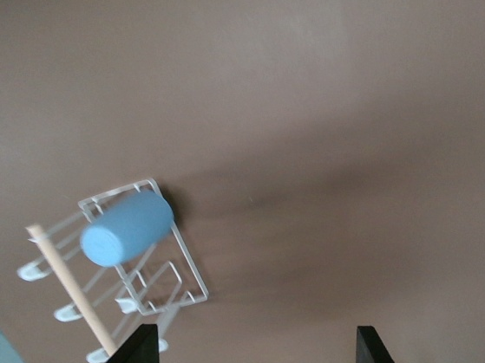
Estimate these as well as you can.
The lateral move that lines the hand up with the light-blue cup at pixel x=137, y=222 is 7.1 in to the left.
Only counting the approach direction, the light-blue cup at pixel x=137, y=222 is forward of the fingertip plane by 11.1 in.
